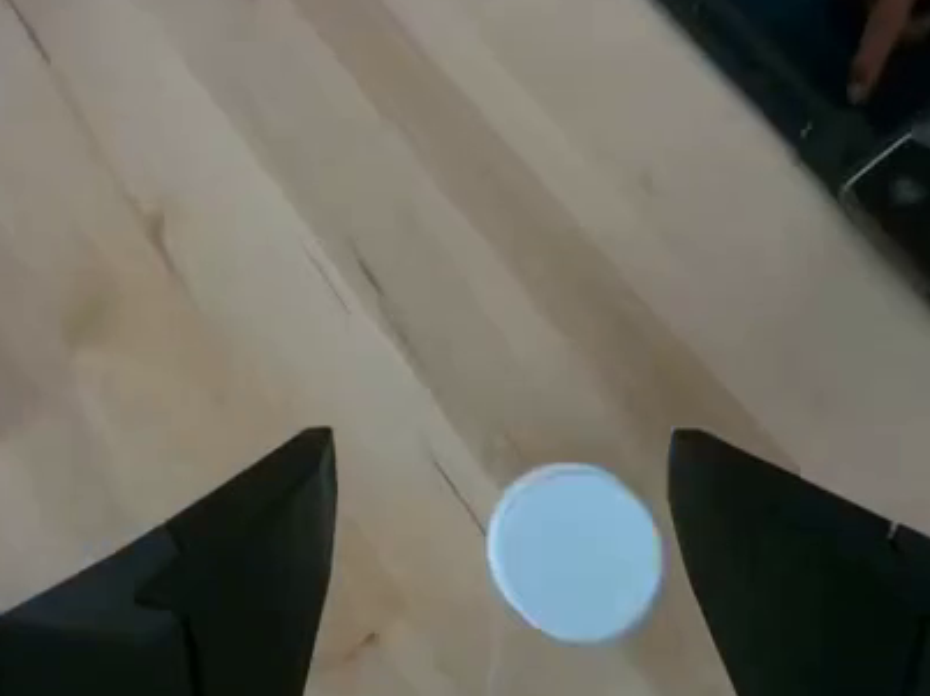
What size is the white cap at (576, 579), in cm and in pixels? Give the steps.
Real size ≈ 3.8 cm
Edges: (576, 465), (576, 641)
Apparent size = 641 - 465 = 176 px
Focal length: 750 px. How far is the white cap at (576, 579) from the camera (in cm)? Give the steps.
Depth = focal length * real size / apparent size = 750 * 3.8 / 176 = 16.2 cm
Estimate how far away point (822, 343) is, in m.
0.238
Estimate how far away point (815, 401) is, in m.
0.236
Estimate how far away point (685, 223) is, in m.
0.247
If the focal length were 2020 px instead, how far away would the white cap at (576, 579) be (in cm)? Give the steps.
Depth = focal length * real size / apparent size = 2020 * 3.8 / 176 = 43.6 cm
